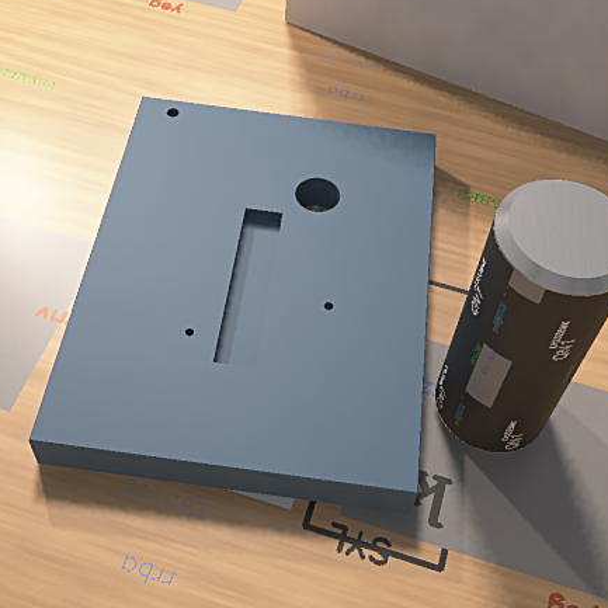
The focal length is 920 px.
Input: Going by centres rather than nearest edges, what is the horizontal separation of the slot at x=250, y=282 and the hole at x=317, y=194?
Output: Roughly 7 centimeters.
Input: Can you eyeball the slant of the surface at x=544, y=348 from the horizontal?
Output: Roughly 90 degrees.
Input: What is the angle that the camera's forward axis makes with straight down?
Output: Roughly 34 degrees.
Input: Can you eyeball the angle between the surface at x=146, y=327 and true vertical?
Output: Roughly 90 degrees.
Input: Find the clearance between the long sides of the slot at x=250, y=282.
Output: Roughly 2 centimeters.
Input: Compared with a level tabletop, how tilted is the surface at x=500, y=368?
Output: Roughly 90 degrees.
